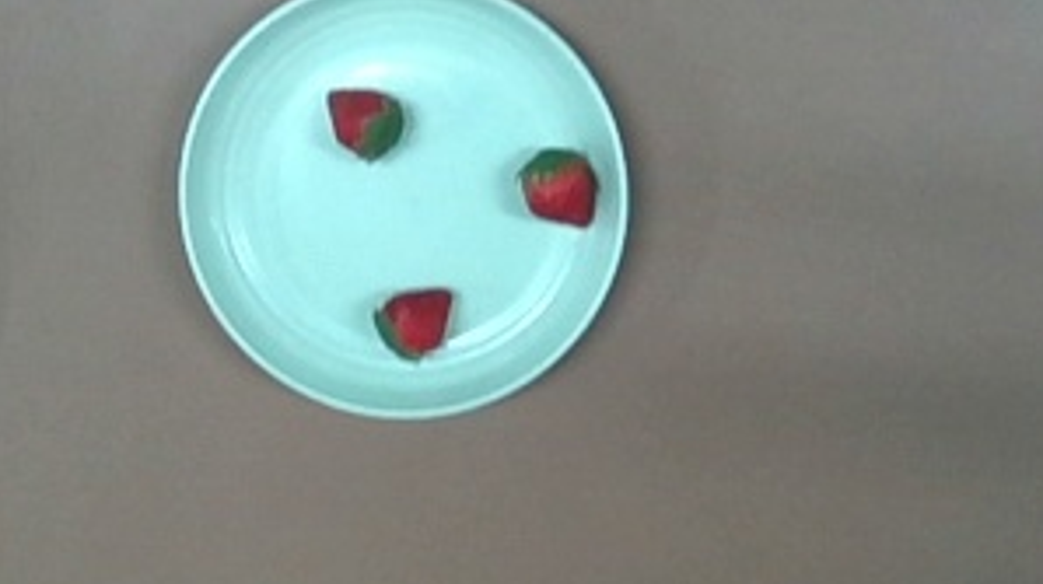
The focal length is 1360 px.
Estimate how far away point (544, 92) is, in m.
0.605
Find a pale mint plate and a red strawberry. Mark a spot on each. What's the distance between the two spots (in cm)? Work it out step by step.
Pale mint plate: pixel (306, 232), depth ≈ 62.6 cm
Red strawberry: pixel (554, 180), depth ≈ 58.6 cm
Gap across the image ≈ 11.3 cm
Depth gap = 62.6 − 58.6 = 4.0 cm
Distance = √(gap across the image² + depth gap²) = √(11.3² + 4.0²) = 12.0 cm
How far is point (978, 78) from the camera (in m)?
0.601
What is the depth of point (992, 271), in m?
0.615
